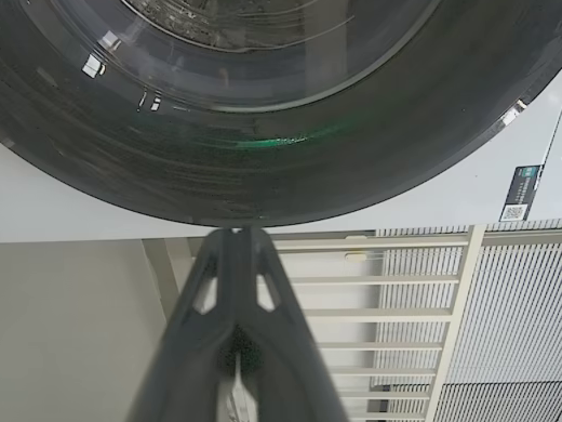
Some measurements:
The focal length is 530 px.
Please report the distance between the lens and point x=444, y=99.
40.4 cm
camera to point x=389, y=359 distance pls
230.9 cm
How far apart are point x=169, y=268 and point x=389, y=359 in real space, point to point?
109.4 cm
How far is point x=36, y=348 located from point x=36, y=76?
76.5 cm
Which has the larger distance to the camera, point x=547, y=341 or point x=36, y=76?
Point x=547, y=341
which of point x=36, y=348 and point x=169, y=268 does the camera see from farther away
Point x=169, y=268
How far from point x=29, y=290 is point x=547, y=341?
215.3 cm
